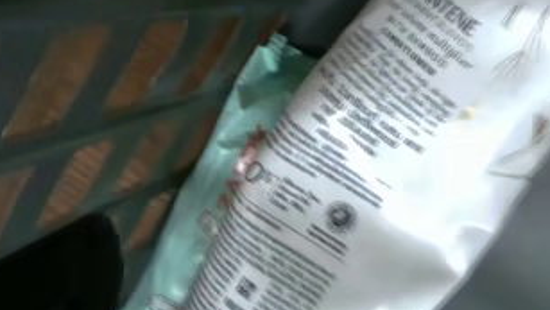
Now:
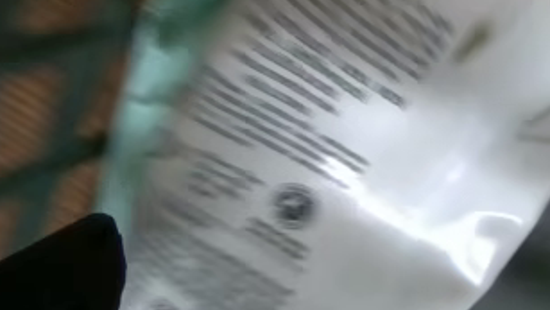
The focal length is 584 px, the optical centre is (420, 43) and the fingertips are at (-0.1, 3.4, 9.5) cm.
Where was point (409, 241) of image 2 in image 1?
[414, 242]
